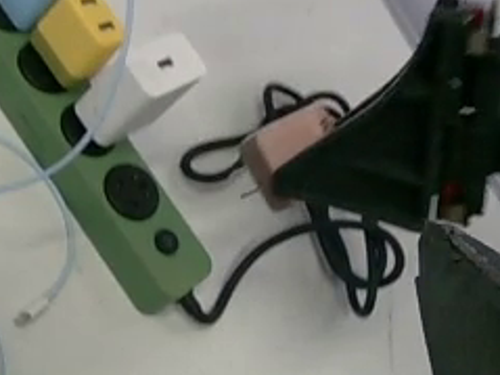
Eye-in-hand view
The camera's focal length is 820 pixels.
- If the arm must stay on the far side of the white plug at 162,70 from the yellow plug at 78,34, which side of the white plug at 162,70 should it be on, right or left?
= right
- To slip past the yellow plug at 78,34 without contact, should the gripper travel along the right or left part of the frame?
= right
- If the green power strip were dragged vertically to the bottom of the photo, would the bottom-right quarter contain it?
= no
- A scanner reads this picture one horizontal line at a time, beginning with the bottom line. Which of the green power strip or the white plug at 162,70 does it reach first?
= the green power strip
